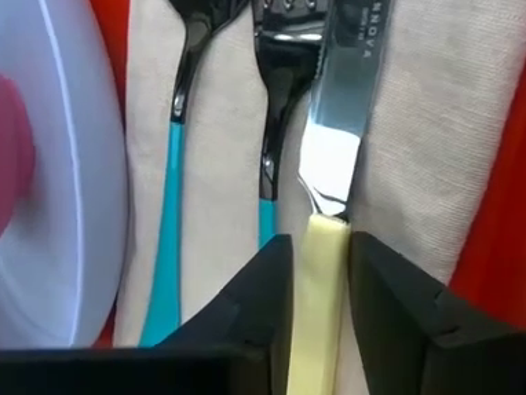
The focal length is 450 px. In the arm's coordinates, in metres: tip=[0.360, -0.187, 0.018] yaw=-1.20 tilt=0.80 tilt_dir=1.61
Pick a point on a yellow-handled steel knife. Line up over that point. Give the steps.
Yellow-handled steel knife: pixel (333, 132)
Going straight down, the gripper lands at: (321, 249)
Error right in the picture ≈ -0.001 m
Error up in the picture ≈ 0.028 m
Picture right, in the arm's axes = (cos(yaw), sin(yaw)) = (cos(-1.20), sin(-1.20)) = (0.362, -0.932)
Picture up, in the arm's axes = (-sin(yaw), cos(yaw)) = (0.932, 0.362)
Move = error right × picture right + error up × picture up = -0.001 × (0.362, -0.932) + 0.028 × (0.932, 0.362) = (0.026, 0.011) m
Goal = tip + move = (0.360, -0.187) + (0.026, 0.011) = (0.386, -0.176) m
Length of the move = √(0.026² + 0.011²) = 0.028 m
Lined up before the move (within 0.02 m)? 0.028 ≥ 0.02, so no
